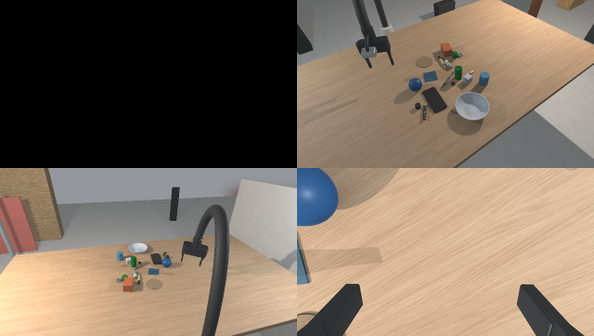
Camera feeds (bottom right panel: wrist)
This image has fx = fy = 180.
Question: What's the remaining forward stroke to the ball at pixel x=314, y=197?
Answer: around 8.0 cm

